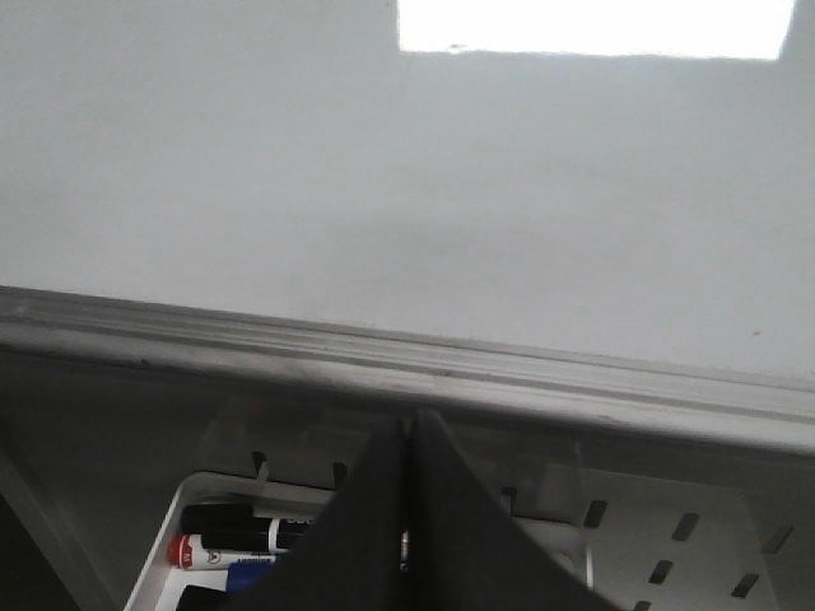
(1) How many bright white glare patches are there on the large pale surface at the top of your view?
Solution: Just one
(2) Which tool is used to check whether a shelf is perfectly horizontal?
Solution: A spirit level
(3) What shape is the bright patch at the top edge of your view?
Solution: It is roughly a rectangle with straight edges.
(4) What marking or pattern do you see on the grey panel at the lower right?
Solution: Rows of short, slanted dark slots
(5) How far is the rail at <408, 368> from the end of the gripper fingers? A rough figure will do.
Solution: About 0.09 m.
